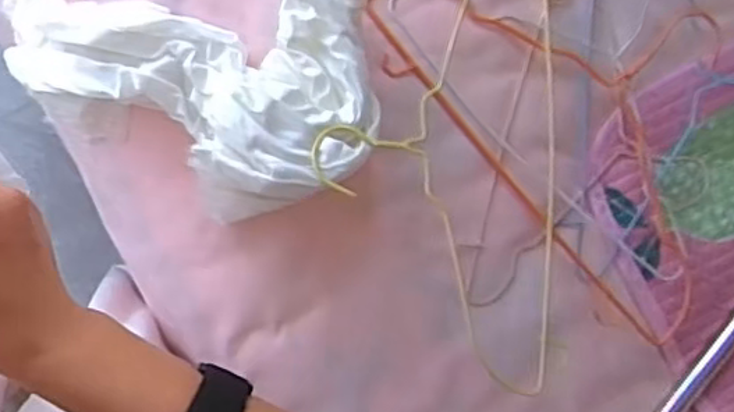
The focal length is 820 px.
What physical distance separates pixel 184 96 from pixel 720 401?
0.61 m

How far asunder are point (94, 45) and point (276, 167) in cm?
18.6

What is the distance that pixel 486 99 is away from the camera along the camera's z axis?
0.81 meters

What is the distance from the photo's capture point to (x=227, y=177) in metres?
0.69

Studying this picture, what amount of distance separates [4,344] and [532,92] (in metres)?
0.59

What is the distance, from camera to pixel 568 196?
832 millimetres

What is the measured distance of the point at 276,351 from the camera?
78.1cm

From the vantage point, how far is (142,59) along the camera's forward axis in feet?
2.21

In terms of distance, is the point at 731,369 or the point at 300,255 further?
the point at 731,369

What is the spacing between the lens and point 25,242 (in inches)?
13.21

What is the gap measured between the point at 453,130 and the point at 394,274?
0.495ft

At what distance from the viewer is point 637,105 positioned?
837 millimetres

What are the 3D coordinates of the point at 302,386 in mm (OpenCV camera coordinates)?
(-64, 171, 787)

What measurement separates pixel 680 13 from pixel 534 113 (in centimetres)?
15.4

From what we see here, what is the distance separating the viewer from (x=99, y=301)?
0.84 meters

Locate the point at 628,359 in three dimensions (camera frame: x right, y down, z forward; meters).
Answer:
(0.254, 0.152, 0.874)

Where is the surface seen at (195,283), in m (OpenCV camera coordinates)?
(-0.164, 0.073, 0.762)

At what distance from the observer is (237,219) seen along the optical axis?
2.432 ft

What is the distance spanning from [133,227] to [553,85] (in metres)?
0.42

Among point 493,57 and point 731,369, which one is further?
point 731,369
